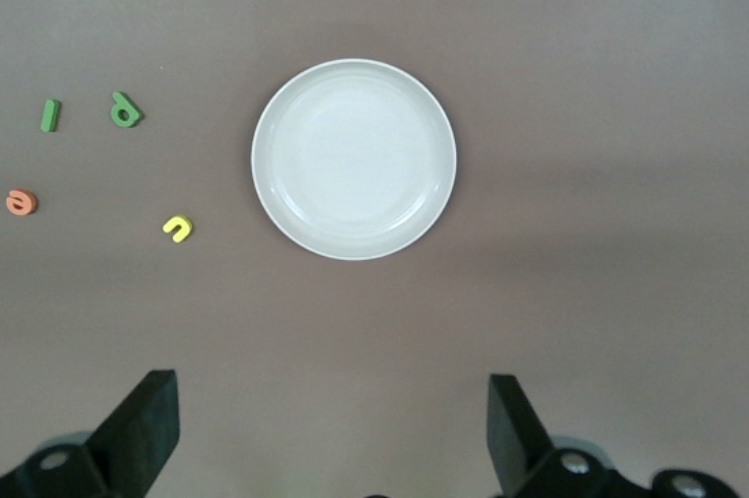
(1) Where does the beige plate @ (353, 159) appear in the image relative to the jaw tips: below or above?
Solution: Above
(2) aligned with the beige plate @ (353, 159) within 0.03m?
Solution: No
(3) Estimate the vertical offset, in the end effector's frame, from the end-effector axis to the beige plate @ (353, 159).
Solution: Up by 51mm
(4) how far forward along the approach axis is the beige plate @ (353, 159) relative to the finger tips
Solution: 375mm
